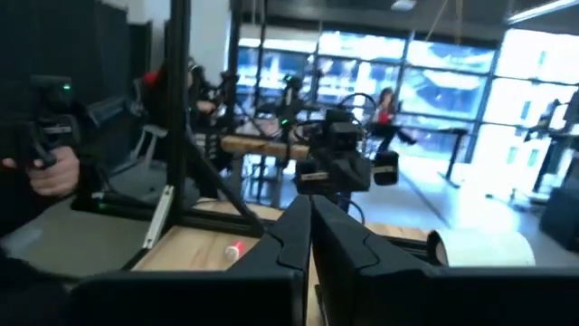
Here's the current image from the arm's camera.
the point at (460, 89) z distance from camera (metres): 3.881
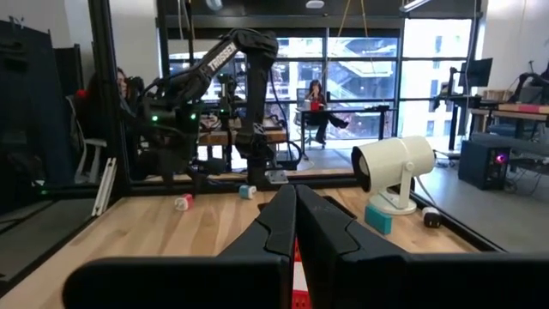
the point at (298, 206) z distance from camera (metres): 0.089
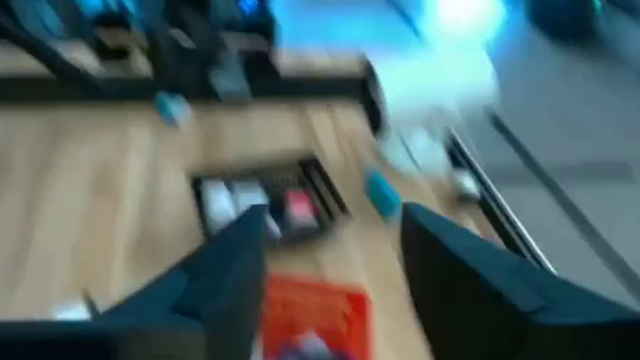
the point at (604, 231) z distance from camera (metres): 1.812
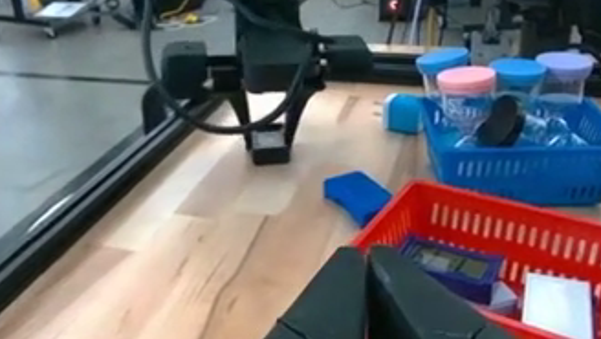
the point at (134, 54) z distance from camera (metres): 3.800
